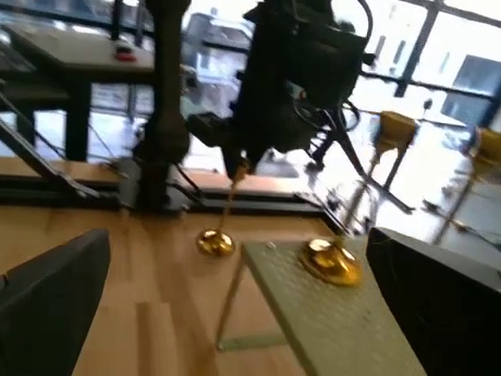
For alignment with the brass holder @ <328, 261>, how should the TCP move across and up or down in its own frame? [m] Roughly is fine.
0.10 metres to the right, 0.14 metres down
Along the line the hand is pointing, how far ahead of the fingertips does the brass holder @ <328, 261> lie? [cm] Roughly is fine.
Around 20 centimetres
